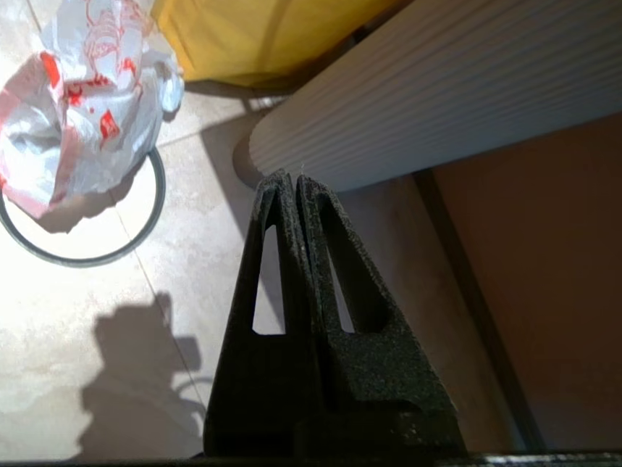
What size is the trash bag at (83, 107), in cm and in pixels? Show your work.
Physical span ~ 30.9 cm
Edge pixels: (18, 205), (146, 16)
Span in the image = sqrt((146 - 18)**2 + (205 - 16)**2) = 228 px
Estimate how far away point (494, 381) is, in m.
0.985
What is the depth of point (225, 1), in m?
0.605
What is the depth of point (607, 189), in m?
0.637
